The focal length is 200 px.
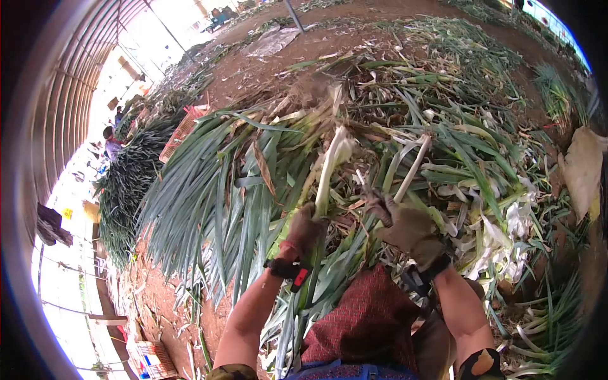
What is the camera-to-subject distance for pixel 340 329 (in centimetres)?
32.6

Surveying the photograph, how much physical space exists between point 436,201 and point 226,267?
69.7cm

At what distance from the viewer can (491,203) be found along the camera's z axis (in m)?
0.368

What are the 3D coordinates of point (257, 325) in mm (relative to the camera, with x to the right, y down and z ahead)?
(-117, 252, 304)

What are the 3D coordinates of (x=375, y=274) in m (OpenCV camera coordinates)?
(0.121, 0.167, 0.377)

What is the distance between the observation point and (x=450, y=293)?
0.848ft

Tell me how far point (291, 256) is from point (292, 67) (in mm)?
1854

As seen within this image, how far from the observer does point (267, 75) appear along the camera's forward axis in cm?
169.0

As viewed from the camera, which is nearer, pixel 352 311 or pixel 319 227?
pixel 352 311

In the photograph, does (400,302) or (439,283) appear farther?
(400,302)

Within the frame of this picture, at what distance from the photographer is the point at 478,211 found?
0.421 metres

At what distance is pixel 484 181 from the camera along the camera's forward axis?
1.259ft

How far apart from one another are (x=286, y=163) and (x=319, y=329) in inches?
20.52

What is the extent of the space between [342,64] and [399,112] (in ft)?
2.602

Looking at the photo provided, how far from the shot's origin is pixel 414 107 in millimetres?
910

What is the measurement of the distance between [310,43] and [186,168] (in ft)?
6.548

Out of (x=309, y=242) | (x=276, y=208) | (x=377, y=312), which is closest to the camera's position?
(x=377, y=312)

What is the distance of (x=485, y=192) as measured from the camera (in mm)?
384

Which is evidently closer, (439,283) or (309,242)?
(439,283)

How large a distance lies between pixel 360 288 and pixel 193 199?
59.4 centimetres

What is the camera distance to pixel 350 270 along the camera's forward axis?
1.600 feet

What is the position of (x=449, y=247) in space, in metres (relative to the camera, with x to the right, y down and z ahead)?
(0.382, 0.151, 0.457)

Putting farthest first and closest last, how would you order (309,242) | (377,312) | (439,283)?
(309,242)
(377,312)
(439,283)
